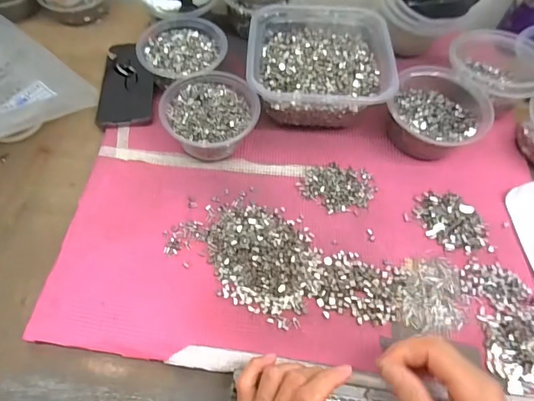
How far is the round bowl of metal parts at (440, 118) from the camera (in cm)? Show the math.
Edges: (387, 112), (494, 112)
Real size: about 13.0 cm
Size in pixels = 494 - 387 = 107 px
Focal length: about 400 px
Depth = focal length * real size / size in pixels = 400 * 13.0 / 107 = 48.6 cm
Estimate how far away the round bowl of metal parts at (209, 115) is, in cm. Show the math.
Edges: (157, 114), (260, 114)
Real size: about 12.7 cm
Size in pixels = 260 - 157 = 103 px
Depth = focal length * real size / size in pixels = 400 * 12.7 / 103 = 49.3 cm
